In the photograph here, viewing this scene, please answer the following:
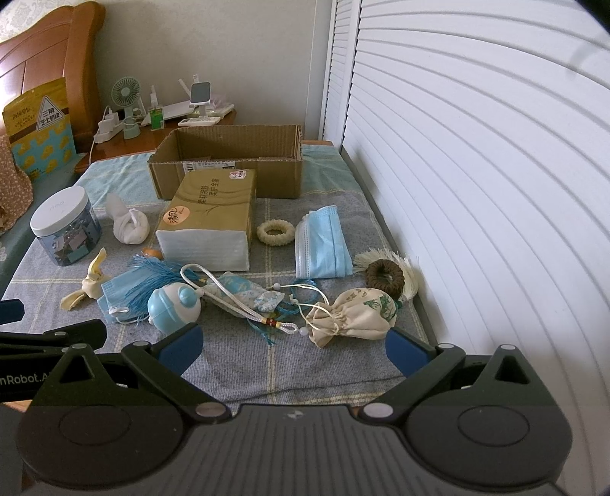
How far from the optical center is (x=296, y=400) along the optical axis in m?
0.213

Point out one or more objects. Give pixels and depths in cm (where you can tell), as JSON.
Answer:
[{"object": "cream ring", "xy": [275, 233]}, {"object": "flat blue mask", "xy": [322, 242], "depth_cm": 30.7}, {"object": "brown hair tie", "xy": [385, 277]}, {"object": "drawstring pouch", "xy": [353, 313], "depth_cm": 23.4}]

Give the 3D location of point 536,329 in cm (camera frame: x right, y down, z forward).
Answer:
(16.3, 4.6, 13.6)

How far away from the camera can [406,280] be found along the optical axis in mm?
296

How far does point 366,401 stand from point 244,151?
444 mm

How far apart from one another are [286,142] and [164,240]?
303mm

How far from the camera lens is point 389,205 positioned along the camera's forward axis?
38.9 centimetres

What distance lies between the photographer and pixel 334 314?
23.9 cm

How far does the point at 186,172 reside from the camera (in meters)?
0.371

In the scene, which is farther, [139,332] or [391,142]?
[391,142]

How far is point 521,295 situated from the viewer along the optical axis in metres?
0.154

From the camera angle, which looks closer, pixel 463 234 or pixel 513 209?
pixel 513 209

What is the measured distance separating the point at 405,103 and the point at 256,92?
82.7 centimetres

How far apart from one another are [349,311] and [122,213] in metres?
0.323

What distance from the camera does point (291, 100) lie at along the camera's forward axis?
98.0 centimetres

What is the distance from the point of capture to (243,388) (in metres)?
0.219

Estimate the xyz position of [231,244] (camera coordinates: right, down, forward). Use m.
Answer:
(-0.064, -0.017, 0.282)

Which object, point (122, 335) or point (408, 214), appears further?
point (408, 214)
